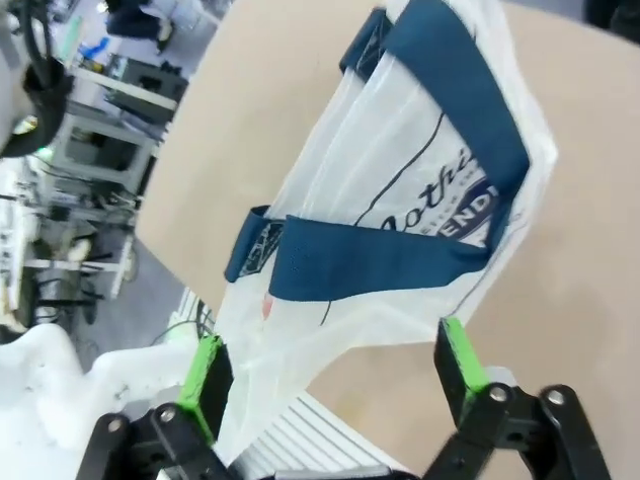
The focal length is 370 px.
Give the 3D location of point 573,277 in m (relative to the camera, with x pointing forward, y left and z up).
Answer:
(0.319, -0.266, -0.039)

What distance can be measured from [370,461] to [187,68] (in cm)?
259.2

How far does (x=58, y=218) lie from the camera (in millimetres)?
1970

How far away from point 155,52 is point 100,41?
835mm

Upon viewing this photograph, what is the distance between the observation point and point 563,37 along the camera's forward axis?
32.7 cm

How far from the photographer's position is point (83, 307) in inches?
107.82

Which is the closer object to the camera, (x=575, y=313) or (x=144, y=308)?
(x=575, y=313)

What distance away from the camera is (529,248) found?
349 mm

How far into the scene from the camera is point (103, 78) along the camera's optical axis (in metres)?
1.796

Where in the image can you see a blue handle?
[380,262]

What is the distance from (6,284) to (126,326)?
948mm

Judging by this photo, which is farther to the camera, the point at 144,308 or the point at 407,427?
the point at 144,308

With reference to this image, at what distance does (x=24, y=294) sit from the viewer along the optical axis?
225.7 cm

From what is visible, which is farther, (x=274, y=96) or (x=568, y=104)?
(x=274, y=96)

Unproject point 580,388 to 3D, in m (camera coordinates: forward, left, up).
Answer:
(0.298, -0.279, -0.157)

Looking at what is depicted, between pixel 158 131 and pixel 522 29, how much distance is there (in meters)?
2.436

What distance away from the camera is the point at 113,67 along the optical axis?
2005 millimetres

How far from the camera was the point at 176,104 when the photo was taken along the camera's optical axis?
2247 millimetres
